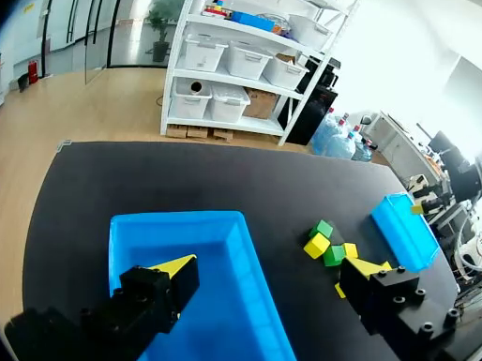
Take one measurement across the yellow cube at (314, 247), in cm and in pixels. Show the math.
Real size ≈ 4.3 cm
Edge pixels: (308, 254), (326, 237)
Size in pixels = √((326 − 308)² + (254 − 237)²) = 25 px
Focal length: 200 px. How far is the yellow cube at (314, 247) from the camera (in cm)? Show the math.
Depth = focal length × real size / size in pixels = 200 × 4.3 / 25 = 34.4 cm
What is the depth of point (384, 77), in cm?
226.4
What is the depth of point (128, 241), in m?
0.207
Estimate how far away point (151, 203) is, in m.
0.276
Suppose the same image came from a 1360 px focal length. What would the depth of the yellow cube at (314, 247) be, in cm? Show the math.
Depth = focal length × real size / size in pixels = 1360 × 4.3 / 25 = 233.9 cm
